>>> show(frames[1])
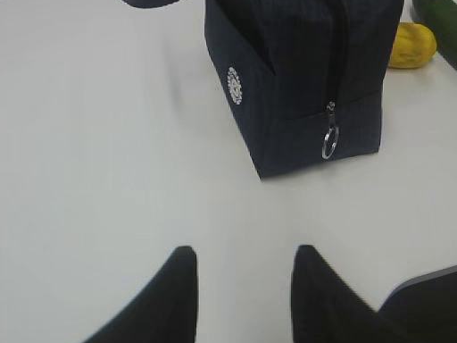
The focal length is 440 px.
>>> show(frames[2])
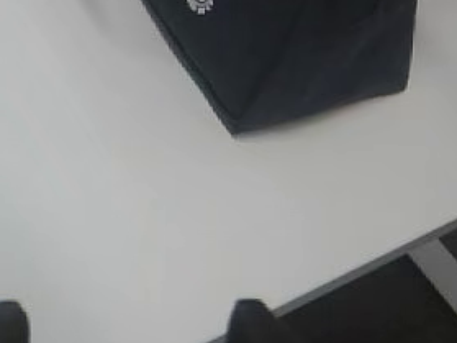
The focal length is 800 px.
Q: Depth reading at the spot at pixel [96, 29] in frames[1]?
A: 0.586m
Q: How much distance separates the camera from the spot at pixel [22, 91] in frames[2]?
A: 0.489m
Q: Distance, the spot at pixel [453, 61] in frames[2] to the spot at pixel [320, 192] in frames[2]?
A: 0.147m
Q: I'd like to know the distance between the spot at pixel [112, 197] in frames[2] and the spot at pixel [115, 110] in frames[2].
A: 0.063m
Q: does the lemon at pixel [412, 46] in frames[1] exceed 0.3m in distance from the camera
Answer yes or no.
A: yes
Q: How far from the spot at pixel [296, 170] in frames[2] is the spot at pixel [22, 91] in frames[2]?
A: 0.175m
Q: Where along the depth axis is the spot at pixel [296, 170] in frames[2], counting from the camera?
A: 0.488m
